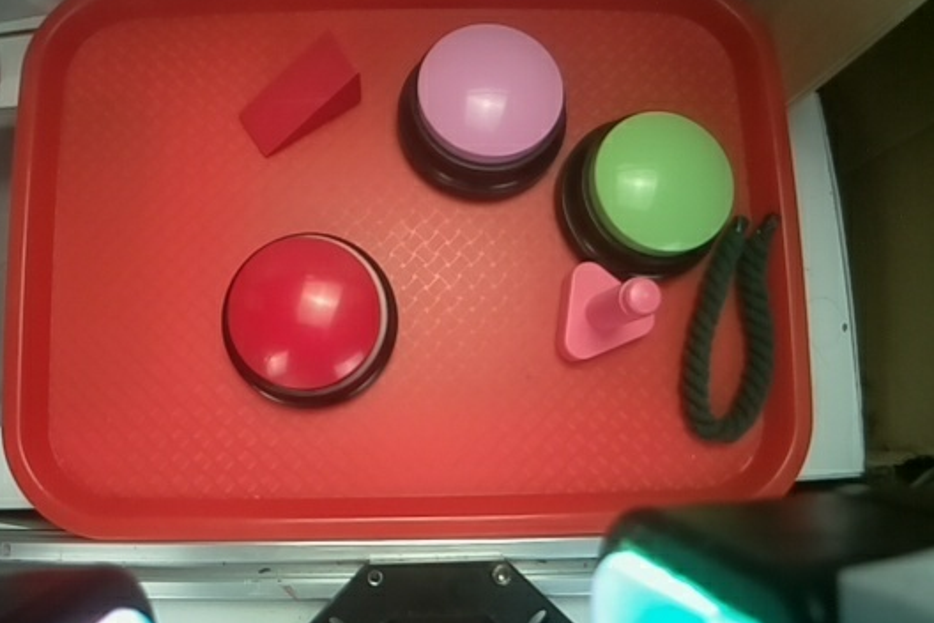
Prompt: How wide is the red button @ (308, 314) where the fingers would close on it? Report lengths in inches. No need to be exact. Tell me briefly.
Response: The real width of the red button @ (308, 314) is roughly 3 inches.

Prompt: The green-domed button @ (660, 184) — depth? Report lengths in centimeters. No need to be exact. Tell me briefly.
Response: The depth of the green-domed button @ (660, 184) is 27 centimeters.

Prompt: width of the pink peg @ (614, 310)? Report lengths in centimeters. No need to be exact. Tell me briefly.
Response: The real width of the pink peg @ (614, 310) is roughly 4 centimeters.

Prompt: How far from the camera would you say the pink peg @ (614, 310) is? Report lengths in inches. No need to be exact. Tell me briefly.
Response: From the viewpoint of this photo, the pink peg @ (614, 310) is 11 inches away.

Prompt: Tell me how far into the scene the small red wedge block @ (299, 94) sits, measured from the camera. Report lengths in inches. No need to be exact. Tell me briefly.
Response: The camera sees the small red wedge block @ (299, 94) at a depth of 11 inches.

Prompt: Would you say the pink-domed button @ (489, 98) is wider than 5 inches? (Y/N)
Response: N.

